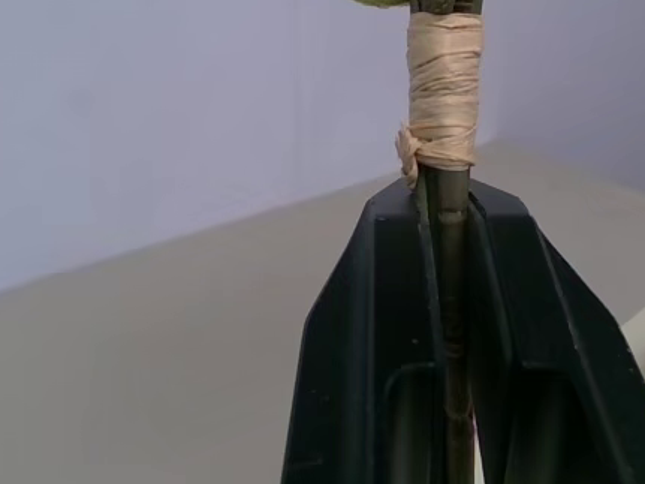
For my lab report, what is the width of the pale raffia wrap at (x=443, y=90)?
Answer:
approximately 1.0 centimeters
What is the length of the pale raffia wrap at (x=443, y=90) at its widest or tallest, whichever is longer?
Answer:
approximately 2.3 centimeters
Distance of the pale raffia wrap at (x=443, y=90) from the lens?
Answer:
approximately 8.8 centimeters
